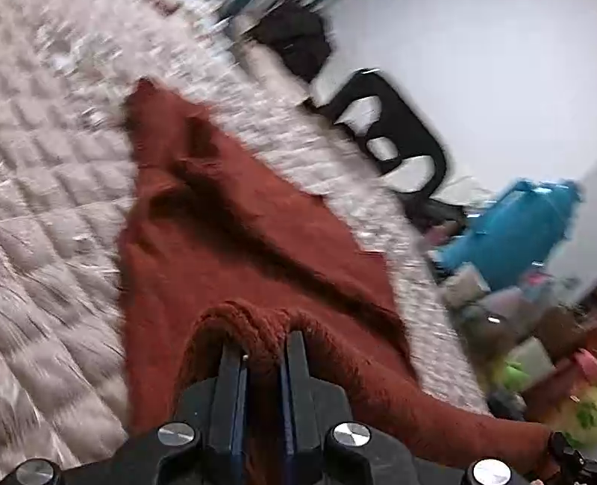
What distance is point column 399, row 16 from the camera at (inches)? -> 136.7
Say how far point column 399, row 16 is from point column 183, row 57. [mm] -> 3523
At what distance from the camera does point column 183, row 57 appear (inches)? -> 21.0
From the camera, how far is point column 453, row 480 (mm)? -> 76
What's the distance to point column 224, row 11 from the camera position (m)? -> 3.910
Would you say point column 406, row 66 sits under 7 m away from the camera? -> Yes
